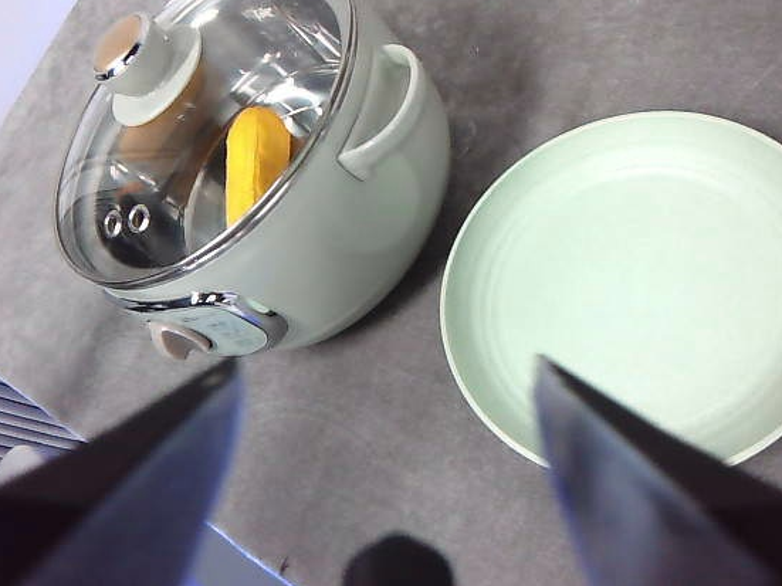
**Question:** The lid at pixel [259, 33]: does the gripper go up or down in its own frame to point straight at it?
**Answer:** To aim directly at the lid at pixel [259, 33], the end effector must shift, in its own frame, up.

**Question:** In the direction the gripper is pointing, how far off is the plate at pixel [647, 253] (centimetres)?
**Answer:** Something like 20.4 cm.

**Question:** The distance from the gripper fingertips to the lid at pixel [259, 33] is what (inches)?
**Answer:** Estimated at 14.6 in.

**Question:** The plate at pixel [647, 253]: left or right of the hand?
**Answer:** Right, I think.

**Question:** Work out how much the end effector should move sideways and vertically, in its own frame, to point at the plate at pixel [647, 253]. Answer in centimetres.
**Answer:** It's 13.9 cm to the right and 5.5 cm down in the gripper's frame.

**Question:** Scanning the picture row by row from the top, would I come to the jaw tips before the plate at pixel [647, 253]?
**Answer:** No.

